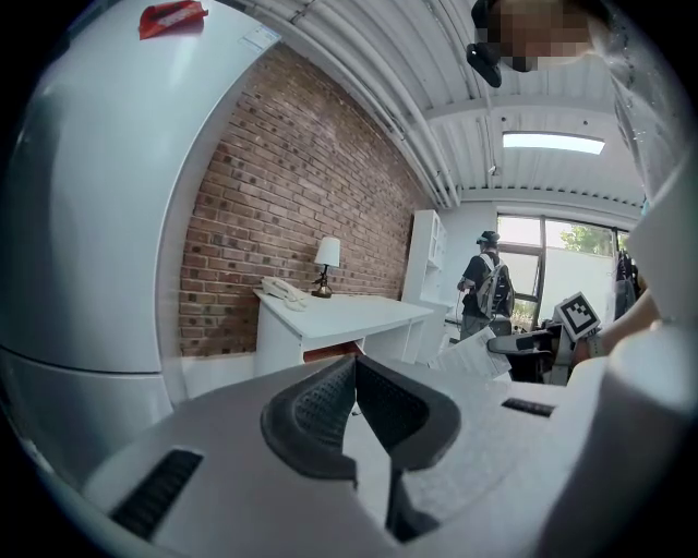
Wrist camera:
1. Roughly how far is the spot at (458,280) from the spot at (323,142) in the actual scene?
281 cm.
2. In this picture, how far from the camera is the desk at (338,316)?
67 cm.
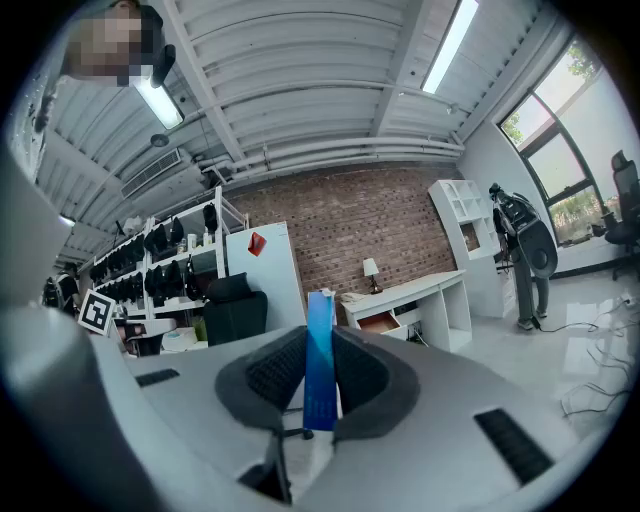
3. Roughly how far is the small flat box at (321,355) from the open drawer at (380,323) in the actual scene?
129 cm.
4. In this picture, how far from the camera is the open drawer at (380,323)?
117 cm.
